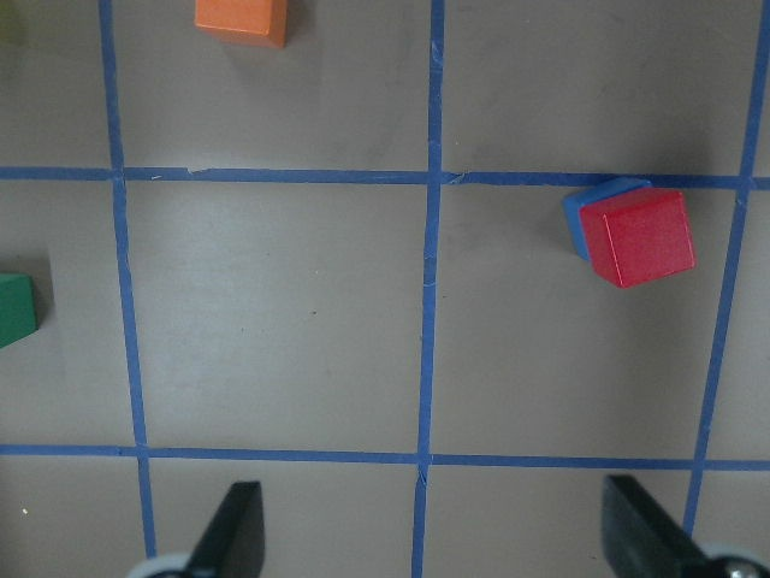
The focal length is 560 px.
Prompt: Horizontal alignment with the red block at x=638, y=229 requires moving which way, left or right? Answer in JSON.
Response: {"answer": "right"}

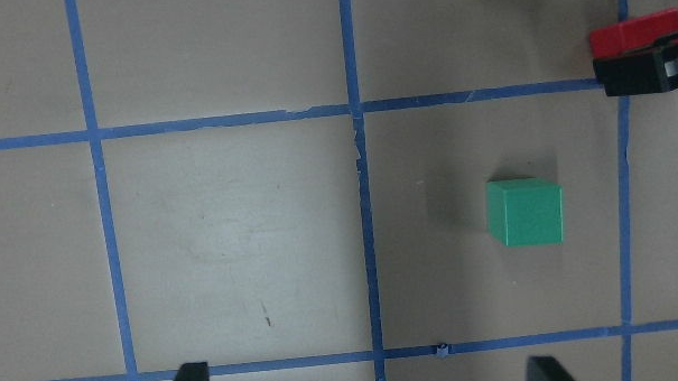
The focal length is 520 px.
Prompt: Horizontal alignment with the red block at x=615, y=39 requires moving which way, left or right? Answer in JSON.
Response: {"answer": "right"}

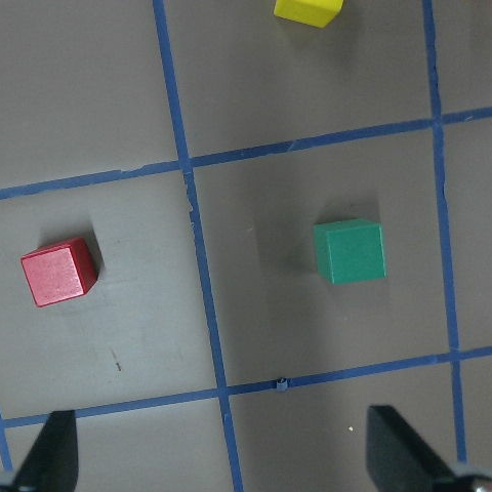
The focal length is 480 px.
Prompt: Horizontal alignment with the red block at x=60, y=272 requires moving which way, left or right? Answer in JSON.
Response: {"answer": "left"}

